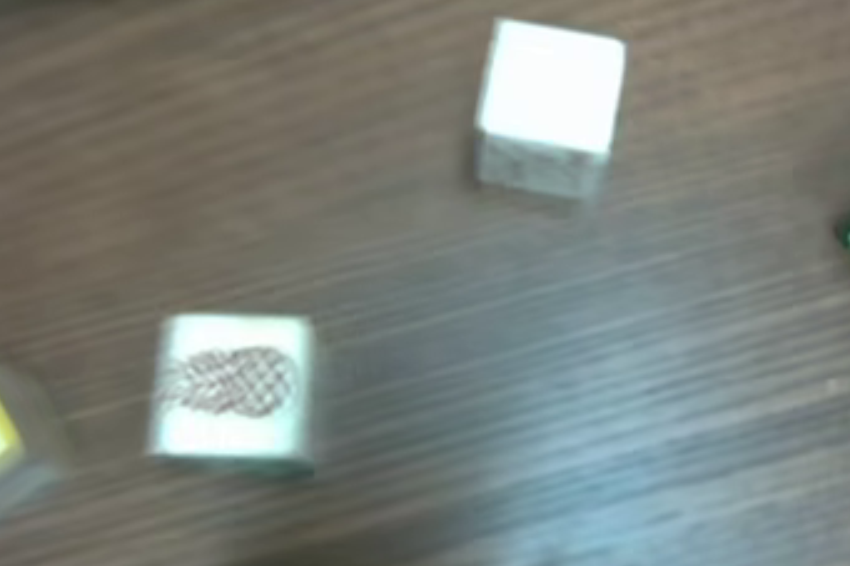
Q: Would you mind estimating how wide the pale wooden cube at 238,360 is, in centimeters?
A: 3.3 cm
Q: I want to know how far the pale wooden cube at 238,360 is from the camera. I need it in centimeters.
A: 17.2 cm
